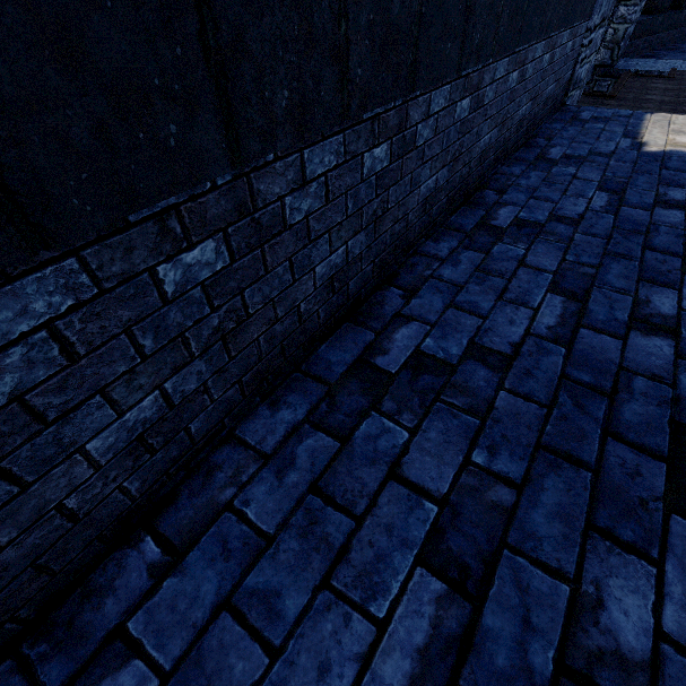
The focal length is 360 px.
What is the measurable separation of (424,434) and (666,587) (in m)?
1.04

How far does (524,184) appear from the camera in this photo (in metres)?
4.06

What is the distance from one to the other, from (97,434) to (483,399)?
180 cm

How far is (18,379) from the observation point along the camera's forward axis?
3.30 feet

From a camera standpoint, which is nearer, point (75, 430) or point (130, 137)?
point (130, 137)

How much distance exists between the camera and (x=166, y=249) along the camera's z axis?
1.23m

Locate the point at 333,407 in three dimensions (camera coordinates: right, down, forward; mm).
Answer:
(-51, 358, 1999)

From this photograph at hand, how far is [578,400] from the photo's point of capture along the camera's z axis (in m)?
1.96

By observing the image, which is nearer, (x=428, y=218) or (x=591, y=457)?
(x=591, y=457)

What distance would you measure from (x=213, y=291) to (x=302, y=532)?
3.52ft

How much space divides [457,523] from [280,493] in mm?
783

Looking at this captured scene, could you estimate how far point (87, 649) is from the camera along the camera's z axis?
4.15 feet

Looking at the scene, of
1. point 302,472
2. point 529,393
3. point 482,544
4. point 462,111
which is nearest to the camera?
point 482,544

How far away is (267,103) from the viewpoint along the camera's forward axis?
1340 millimetres

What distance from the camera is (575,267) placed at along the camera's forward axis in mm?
2891

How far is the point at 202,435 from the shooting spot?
1762 mm

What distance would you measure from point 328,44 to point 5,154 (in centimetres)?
124

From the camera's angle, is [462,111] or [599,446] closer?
[599,446]

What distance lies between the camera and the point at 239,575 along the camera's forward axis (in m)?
1.42

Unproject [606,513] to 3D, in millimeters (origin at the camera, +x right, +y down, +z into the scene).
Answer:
(1124, 730, 1545)

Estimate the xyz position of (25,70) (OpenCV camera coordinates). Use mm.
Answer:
(-694, -595, 791)

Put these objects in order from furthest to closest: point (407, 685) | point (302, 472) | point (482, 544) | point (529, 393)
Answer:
point (529, 393) → point (302, 472) → point (482, 544) → point (407, 685)

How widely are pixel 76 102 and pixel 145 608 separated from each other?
1647 mm
